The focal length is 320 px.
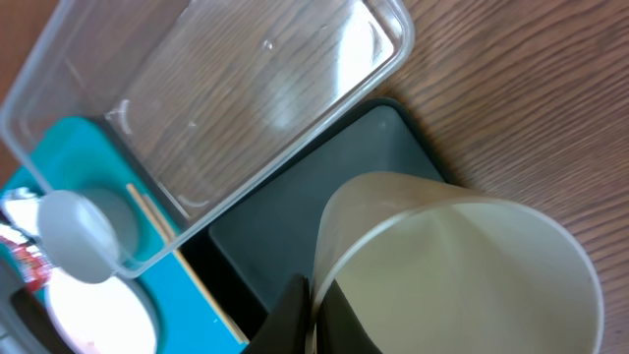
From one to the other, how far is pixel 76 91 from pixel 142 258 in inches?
8.35

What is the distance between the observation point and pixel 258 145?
321 mm

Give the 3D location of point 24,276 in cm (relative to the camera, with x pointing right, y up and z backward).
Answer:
(-43.1, -15.2, -47.3)

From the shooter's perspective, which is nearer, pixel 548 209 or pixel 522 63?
pixel 522 63

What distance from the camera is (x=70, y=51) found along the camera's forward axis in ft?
0.837

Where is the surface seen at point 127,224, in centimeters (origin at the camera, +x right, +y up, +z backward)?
(-21.3, -5.7, -36.6)

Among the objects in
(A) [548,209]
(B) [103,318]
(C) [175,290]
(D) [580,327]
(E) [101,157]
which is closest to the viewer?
(D) [580,327]

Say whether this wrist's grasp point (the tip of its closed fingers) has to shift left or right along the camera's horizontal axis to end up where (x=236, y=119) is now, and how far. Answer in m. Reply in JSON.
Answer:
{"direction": "left", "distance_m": 0.075}

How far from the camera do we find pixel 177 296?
0.411 metres

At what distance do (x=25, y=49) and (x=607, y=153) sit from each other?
0.596m

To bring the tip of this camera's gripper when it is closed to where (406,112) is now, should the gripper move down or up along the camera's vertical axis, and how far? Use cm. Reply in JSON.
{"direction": "up", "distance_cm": 8.9}

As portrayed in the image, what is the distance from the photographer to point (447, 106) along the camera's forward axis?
0.862 feet

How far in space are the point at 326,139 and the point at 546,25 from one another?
0.613 feet

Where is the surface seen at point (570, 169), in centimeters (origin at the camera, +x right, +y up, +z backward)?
(20.5, 0.5, -25.0)

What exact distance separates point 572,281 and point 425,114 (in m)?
0.193

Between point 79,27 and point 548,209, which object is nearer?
point 79,27

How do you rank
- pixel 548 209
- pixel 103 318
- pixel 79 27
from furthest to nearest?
pixel 103 318
pixel 548 209
pixel 79 27

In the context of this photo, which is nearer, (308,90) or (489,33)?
(489,33)

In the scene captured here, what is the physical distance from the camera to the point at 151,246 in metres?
0.397

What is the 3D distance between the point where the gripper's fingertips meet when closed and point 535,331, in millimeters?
81

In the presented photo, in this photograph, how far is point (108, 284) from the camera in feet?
1.435

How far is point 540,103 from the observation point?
0.243 m

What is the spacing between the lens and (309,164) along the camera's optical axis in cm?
31.1

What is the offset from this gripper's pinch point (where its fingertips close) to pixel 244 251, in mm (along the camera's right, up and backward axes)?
(-76, -51, -266)

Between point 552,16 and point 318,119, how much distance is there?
191 millimetres

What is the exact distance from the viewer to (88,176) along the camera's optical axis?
0.389 meters
